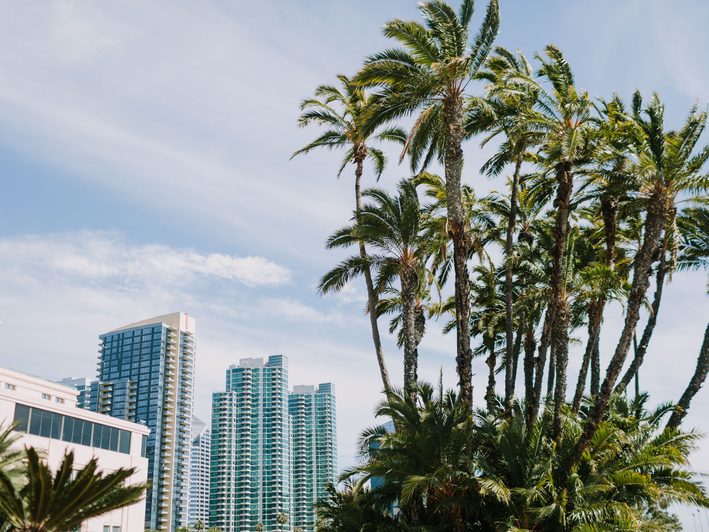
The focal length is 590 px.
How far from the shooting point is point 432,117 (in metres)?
19.7

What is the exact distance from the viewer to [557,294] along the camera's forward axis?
62.9ft

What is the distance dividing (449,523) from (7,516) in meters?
11.1

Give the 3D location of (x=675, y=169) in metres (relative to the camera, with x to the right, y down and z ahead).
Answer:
(9.17, -2.74, 16.98)

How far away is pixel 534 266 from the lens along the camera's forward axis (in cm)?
2356

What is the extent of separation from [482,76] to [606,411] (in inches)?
473

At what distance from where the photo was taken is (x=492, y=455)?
18.1 metres

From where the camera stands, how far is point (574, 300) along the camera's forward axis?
2165 centimetres

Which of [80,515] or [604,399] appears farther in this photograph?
[604,399]

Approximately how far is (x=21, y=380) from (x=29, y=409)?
65.8ft

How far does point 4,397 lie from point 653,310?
108ft

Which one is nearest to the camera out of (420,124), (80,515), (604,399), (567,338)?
(80,515)

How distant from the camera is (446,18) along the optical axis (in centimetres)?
1883

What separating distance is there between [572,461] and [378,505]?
570cm

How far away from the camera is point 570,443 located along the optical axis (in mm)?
17138

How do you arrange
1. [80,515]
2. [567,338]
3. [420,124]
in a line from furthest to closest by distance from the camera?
[567,338], [420,124], [80,515]

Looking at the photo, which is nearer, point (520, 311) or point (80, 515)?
point (80, 515)

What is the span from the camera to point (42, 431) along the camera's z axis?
1389 inches

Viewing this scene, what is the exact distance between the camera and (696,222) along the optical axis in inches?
906

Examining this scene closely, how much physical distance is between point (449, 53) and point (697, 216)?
1179cm

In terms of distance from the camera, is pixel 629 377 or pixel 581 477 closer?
pixel 581 477

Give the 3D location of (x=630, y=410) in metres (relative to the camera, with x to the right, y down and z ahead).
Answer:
(10.36, 5.41, 22.33)

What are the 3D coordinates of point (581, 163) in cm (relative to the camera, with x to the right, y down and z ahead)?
(760, -342, 1986)
